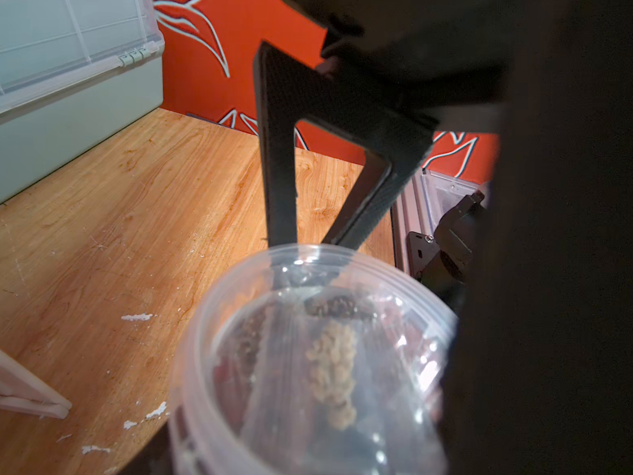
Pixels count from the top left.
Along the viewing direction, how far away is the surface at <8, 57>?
Approx. 27.3 cm

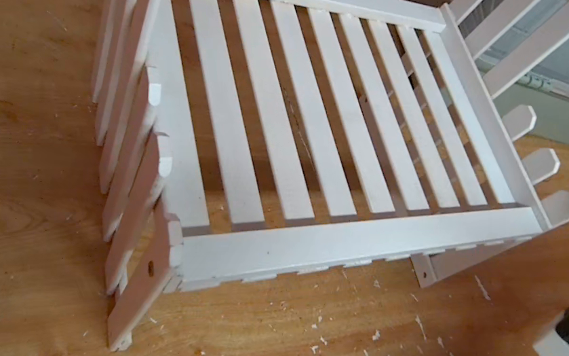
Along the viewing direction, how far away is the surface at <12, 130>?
Approx. 34.8 cm

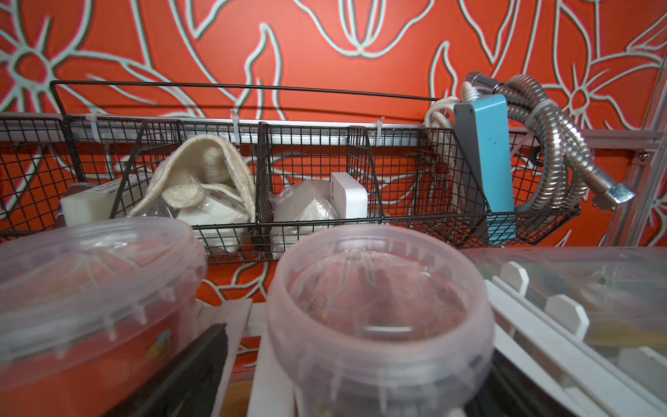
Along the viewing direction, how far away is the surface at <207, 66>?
Approx. 30.4 cm

